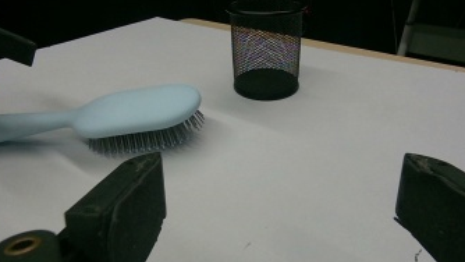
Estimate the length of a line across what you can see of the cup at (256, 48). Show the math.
Real size ≈ 7.7 cm
Endpoints: (231, 48), (300, 48)
Size in the image = 300 - 231 = 69 px
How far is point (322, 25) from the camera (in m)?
1.920
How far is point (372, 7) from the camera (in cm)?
166.9
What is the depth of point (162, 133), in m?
0.287
